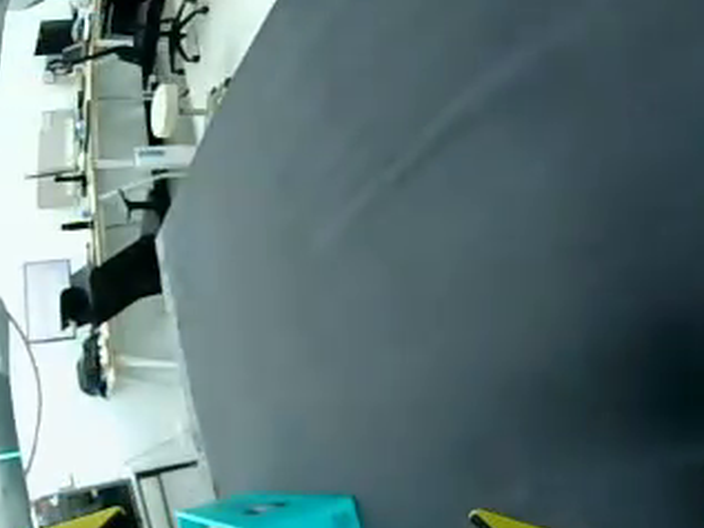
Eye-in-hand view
What's the straight distance from pixel 383,422 over to pixel 249,143? [centimetres] Return JSON. -> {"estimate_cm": 45.4}
how far is it pixel 587,378 to pixel 423,384
[centimetres] Return JSON. -> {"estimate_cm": 16.5}
Is it pixel 383,422 or pixel 249,143 that's closer to the camera? Return JSON. -> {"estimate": "pixel 383,422"}
